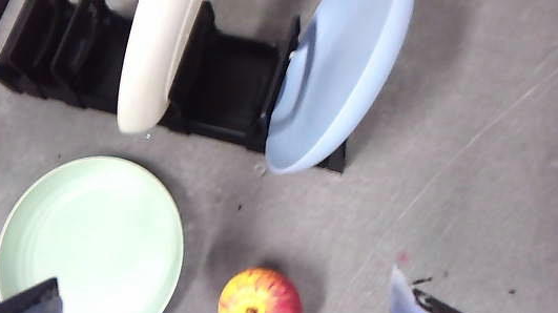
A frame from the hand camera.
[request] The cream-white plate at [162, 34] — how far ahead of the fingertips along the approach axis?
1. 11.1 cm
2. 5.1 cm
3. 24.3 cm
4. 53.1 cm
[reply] 3.
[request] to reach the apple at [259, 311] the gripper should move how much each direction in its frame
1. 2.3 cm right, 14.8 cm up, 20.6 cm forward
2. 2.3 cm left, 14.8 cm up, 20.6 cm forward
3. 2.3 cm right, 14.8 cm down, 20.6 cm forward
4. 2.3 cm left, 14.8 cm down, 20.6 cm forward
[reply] 3.
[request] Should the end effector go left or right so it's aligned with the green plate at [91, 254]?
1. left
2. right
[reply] 1.
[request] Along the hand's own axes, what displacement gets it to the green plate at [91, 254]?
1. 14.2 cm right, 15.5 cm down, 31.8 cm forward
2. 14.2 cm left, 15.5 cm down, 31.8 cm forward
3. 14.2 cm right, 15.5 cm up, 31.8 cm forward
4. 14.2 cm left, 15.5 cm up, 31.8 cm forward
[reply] 2.
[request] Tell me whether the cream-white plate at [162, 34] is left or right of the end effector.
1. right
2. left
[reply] 2.
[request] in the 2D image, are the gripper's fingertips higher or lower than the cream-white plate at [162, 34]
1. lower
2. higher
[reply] 1.
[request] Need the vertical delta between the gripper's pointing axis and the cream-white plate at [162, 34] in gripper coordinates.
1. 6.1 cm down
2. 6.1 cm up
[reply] 2.
